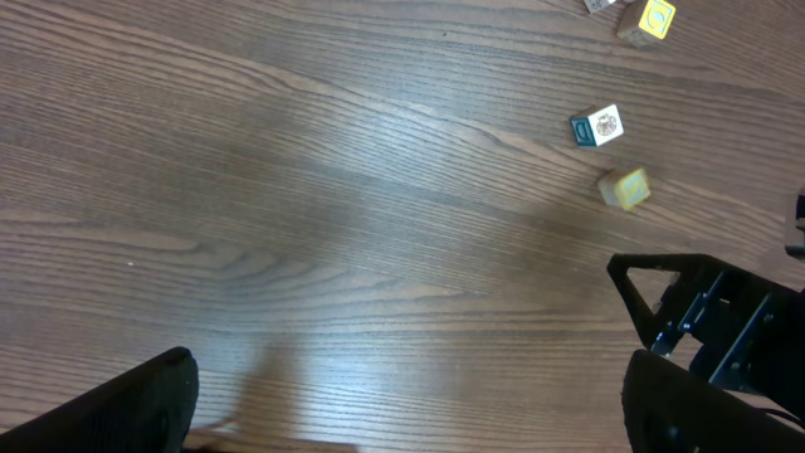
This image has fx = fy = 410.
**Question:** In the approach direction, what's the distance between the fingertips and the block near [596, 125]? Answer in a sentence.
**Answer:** In the gripper's forward direction, the gap from the tips to the block near [596, 125] measures 308 millimeters.

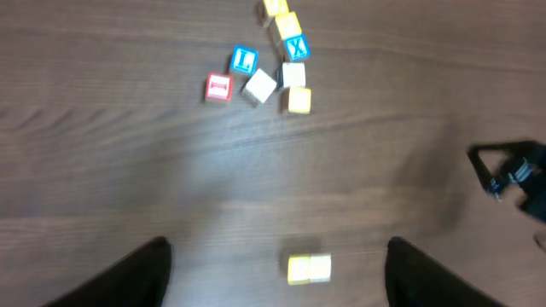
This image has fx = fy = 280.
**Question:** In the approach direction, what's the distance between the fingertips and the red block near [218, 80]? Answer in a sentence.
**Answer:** In the gripper's forward direction, the gap from the tips to the red block near [218, 80] measures 267 millimeters.

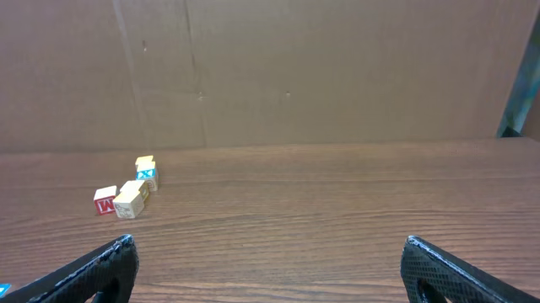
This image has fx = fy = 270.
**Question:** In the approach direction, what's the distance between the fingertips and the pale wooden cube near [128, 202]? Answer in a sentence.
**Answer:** In the gripper's forward direction, the gap from the tips to the pale wooden cube near [128, 202] measures 261 millimeters.

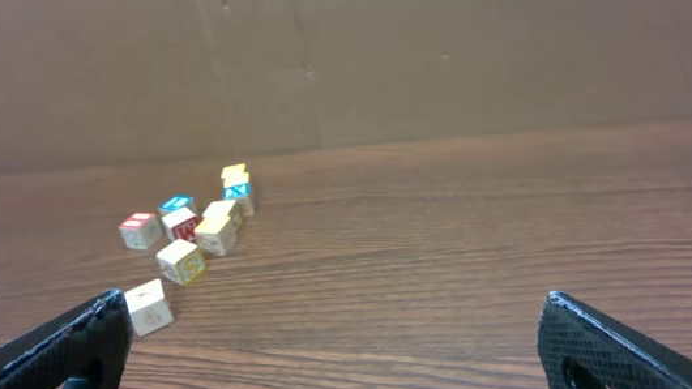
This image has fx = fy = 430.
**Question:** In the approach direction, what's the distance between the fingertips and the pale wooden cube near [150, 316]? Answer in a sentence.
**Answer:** In the gripper's forward direction, the gap from the tips to the pale wooden cube near [150, 316] measures 195 millimeters.

